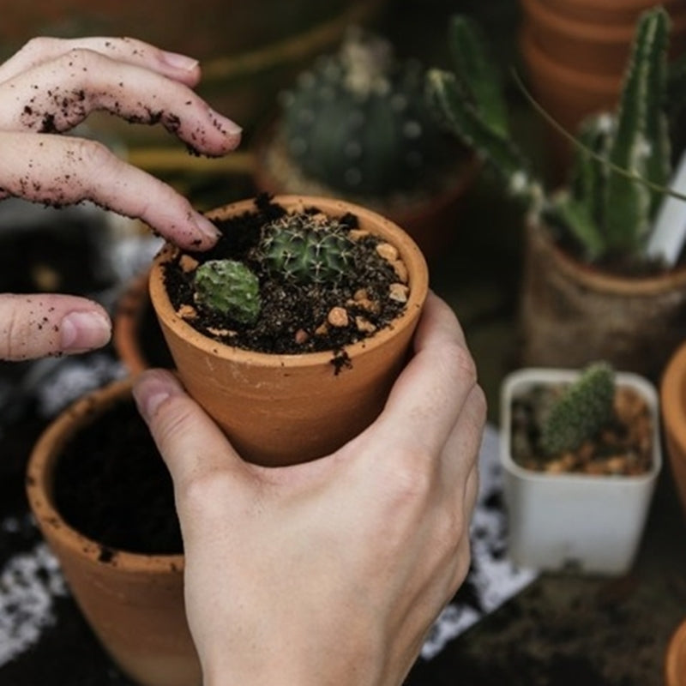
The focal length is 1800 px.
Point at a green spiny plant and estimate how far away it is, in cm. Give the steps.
Location: (599, 148)
Opposite edges: (431, 69), (663, 191)
Size in the image = √((663 − 431)² + (191 − 69)²) = 262 px
Physical size ≈ 10.3 cm
Distance = focal length × physical size / size in the image = 1800 × 10.3 / 262 = 70.8 cm
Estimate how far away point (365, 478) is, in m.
0.50
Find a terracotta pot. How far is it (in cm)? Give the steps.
Location: (294, 383)
Opposite edges: (207, 409), (425, 296)
Size in the image = √((425 − 207)² + (409 − 296)²) = 246 px
Physical size ≈ 7.2 cm
Distance = focal length × physical size / size in the image = 1800 × 7.2 / 246 = 52.7 cm
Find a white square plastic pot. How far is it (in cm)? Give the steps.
Location: (574, 498)
Opposite edges: (548, 370), (589, 572)
Size in the image = √((589 − 548)² + (572 − 370)²) = 206 px
Physical size ≈ 7.8 cm
Distance = focal length × physical size / size in the image = 1800 × 7.8 / 206 = 68.2 cm
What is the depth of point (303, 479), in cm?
51.8
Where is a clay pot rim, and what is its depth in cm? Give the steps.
Location: (319, 357)
Opposite edges: (159, 313), (424, 264)
Size in the image = √((424 − 159)² + (313 − 264)²) = 269 px
Physical size ≈ 8.0 cm
Distance = focal length × physical size / size in the image = 1800 × 8.0 / 269 = 53.5 cm
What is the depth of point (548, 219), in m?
0.75
